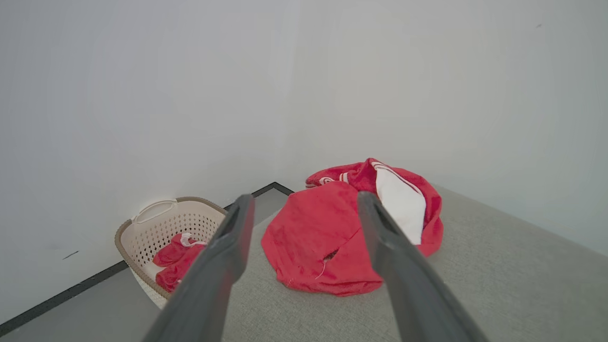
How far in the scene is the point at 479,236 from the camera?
0.376 meters

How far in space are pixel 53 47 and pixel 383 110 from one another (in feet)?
2.231

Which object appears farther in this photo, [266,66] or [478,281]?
[266,66]

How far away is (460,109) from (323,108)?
36.9cm

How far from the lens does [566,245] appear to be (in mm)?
383

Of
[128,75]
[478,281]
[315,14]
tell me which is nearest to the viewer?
[478,281]

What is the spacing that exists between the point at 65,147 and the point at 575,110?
97.4 centimetres

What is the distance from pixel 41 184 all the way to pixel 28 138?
9.3cm

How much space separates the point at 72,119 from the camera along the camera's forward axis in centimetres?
45.7

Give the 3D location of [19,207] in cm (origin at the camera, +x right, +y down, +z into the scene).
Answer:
(-51.9, 6.7, 45.2)

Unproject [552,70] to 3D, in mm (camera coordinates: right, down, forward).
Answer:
(481, -195, 466)

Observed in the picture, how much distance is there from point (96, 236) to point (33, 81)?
35.0 centimetres

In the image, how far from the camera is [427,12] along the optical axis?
549mm

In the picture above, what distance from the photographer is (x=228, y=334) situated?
0.241 m

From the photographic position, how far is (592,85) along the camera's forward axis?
0.441 m

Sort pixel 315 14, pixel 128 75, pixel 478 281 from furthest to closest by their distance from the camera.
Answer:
1. pixel 315 14
2. pixel 128 75
3. pixel 478 281

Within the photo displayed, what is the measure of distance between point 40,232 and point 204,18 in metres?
0.554

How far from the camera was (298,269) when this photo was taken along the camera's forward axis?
30.3cm

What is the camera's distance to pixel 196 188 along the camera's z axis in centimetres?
74.9

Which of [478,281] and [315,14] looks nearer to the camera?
[478,281]

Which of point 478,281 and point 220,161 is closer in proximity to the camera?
point 478,281

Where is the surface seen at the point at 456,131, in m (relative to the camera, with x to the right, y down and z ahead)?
(0.361, -0.093, 0.600)

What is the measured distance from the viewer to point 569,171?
50.7cm
